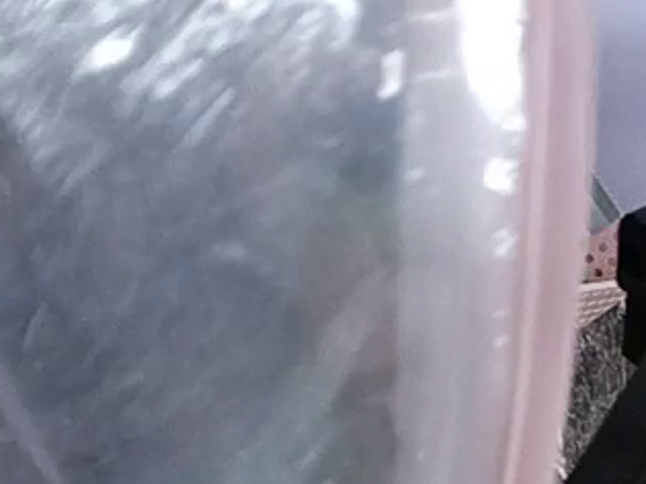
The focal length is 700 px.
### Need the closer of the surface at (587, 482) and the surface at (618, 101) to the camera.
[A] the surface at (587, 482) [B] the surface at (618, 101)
A

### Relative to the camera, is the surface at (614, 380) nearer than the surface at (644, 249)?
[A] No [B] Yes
A

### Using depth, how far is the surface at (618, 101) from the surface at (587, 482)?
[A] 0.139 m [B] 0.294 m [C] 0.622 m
C

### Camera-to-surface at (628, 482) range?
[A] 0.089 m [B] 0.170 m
A

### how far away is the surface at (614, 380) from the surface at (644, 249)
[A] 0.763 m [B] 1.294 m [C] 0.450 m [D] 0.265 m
C

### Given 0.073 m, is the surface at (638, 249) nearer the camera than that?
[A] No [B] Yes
A

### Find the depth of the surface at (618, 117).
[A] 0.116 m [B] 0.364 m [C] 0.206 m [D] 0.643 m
D

